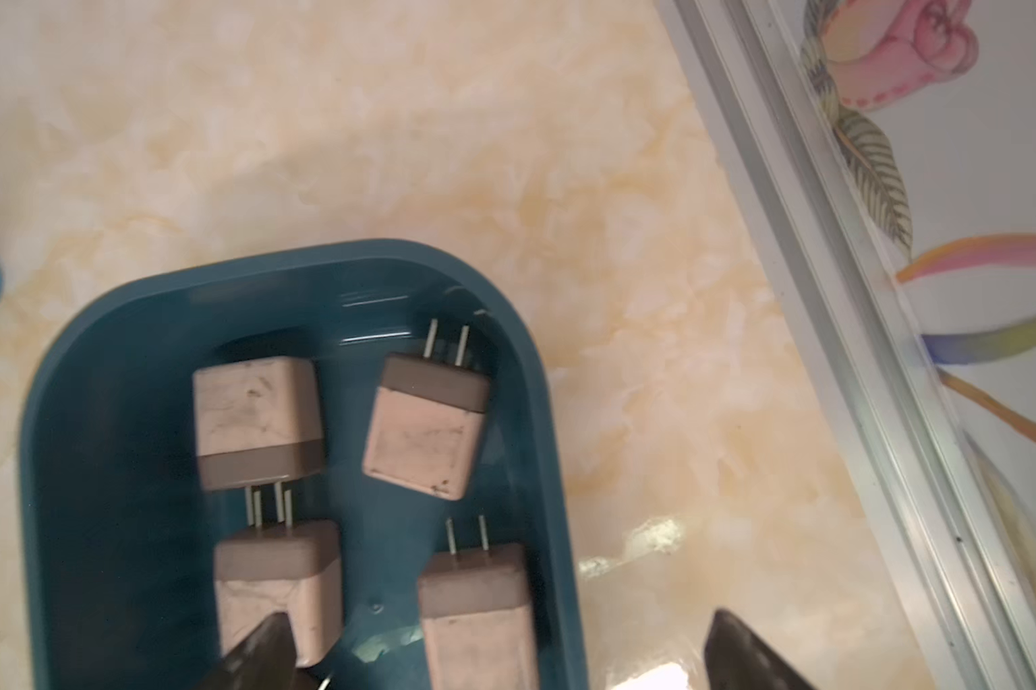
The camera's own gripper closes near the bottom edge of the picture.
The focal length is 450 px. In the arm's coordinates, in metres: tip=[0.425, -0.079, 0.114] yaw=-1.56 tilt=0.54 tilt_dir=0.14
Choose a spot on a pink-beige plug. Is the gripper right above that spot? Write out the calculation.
Pink-beige plug: at (430, 399)
Spot straight below the gripper: (521, 554)
Gap right in the picture ≈ -0.034 m
Gap up in the picture ≈ 0.054 m
Picture right, in the arm's axes = (cos(yaw), sin(yaw)) = (cos(-1.56), sin(-1.56)) = (0.011, -1.000)
Picture up, in the arm's axes = (-sin(yaw), cos(yaw)) = (1.000, 0.011)
Move = gap right * picture right + gap up * picture up = -0.034 * (0.011, -1.000) + 0.054 * (1.000, 0.011) = (0.054, 0.035) m
New position = tip + move = (0.425, -0.079) + (0.054, 0.035) = (0.479, -0.044) m
Length of the move = sqrt(0.054^2 + 0.035^2) = 0.064 m
Lined up (within 0.02 m)? 0.064 >= 0.02, so no
